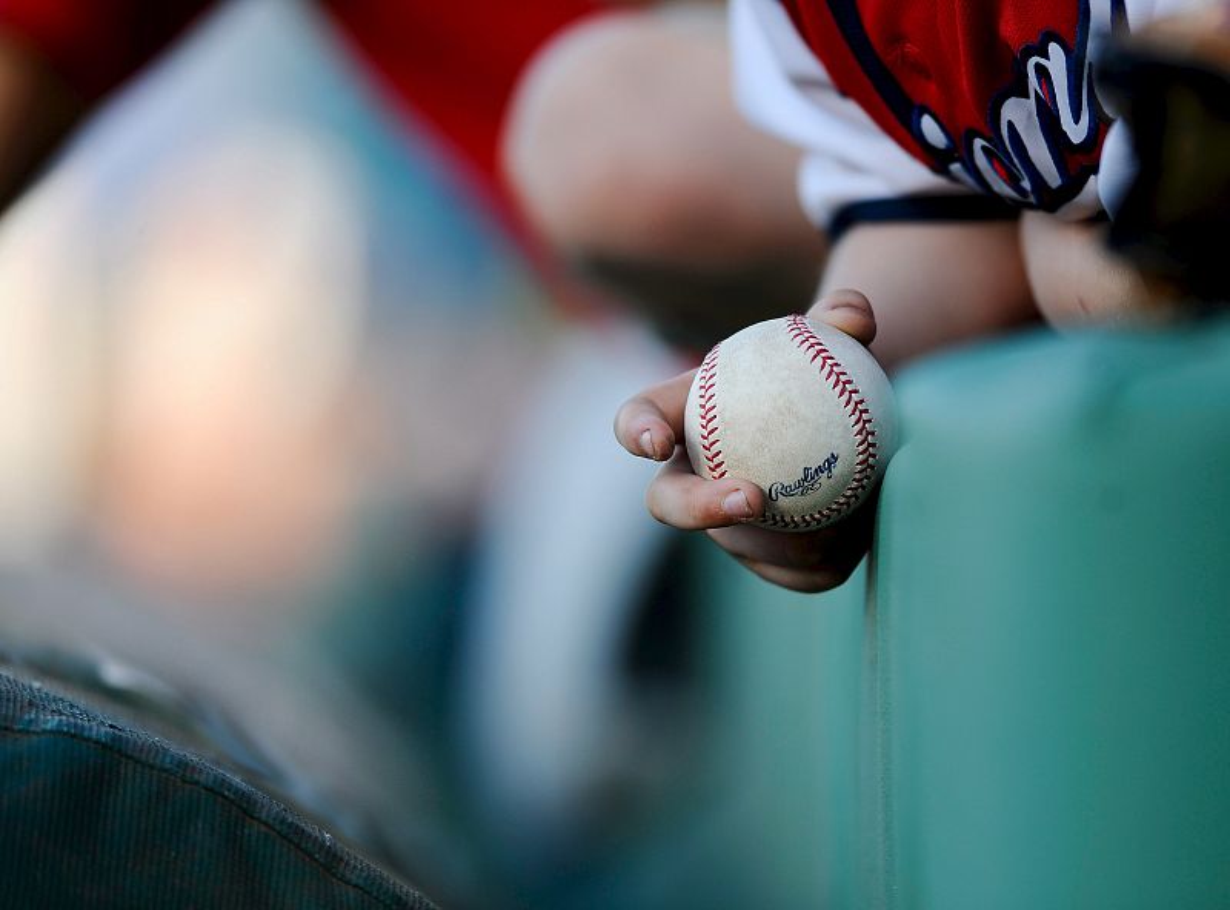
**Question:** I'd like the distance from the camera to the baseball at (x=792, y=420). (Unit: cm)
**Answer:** 71.7 cm.

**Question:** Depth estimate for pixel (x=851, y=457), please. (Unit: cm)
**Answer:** 71.7 cm.

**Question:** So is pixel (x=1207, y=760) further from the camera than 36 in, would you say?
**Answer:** Nope.

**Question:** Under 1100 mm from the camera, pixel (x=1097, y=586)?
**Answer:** Yep.

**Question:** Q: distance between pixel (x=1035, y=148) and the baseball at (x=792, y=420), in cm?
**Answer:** 14.5 cm.

